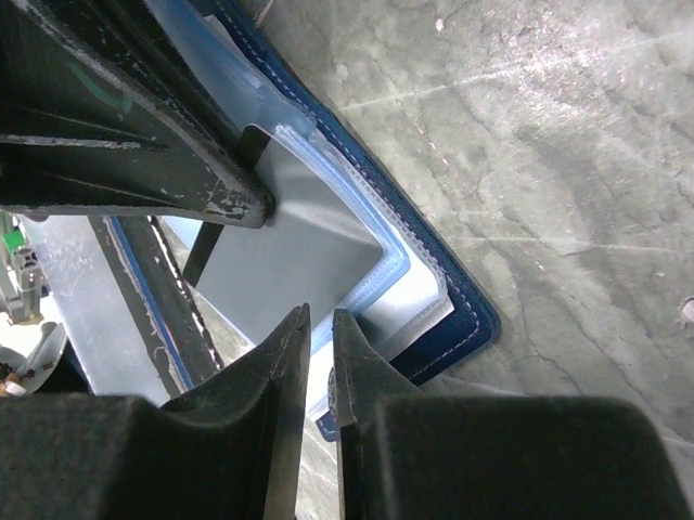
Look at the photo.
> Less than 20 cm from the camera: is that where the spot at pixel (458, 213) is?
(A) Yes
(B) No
(A) Yes
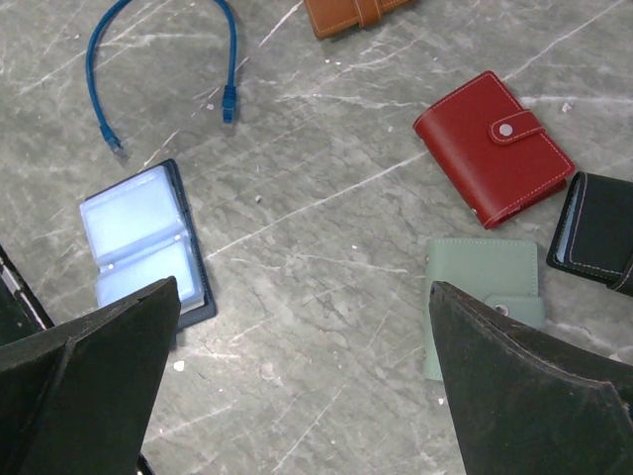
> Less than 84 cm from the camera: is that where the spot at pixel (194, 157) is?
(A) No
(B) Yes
(B) Yes
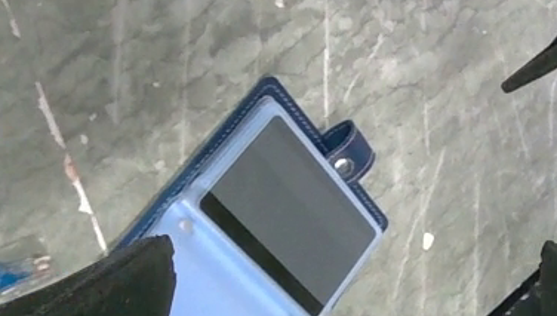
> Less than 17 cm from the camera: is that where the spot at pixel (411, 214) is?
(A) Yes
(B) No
(B) No
